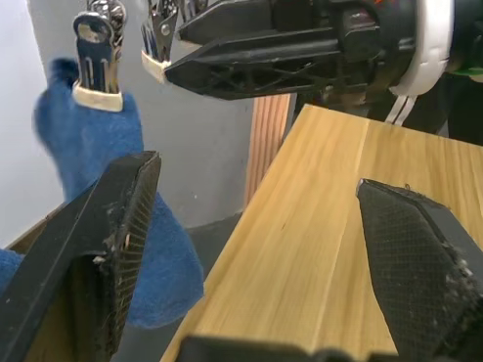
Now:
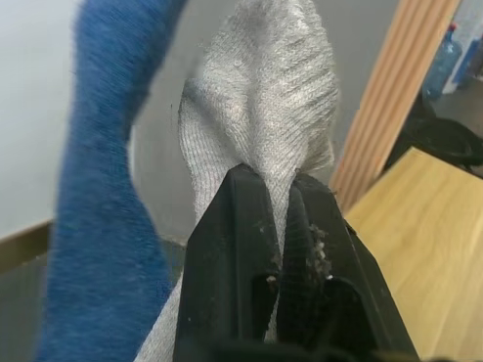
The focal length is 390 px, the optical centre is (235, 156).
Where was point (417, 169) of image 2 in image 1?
[312, 121]
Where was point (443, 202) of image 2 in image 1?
[333, 142]
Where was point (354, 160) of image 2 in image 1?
[262, 128]
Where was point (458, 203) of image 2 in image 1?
[343, 140]
